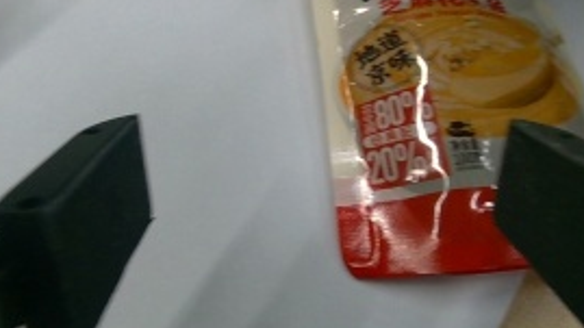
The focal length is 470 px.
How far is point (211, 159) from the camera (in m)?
0.150
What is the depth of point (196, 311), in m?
0.127
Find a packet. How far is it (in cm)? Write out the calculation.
Pixel: (441, 61)
Edge pixels: (324, 96), (564, 56)
Apparent size = √((564 − 324)² + (96 − 56)²) = 243 px
Physical size ≈ 8.1 cm
Depth = focal length × physical size ÷ apparent size = 470 × 8.1 ÷ 243 = 15.7 cm
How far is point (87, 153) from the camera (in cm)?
8.3
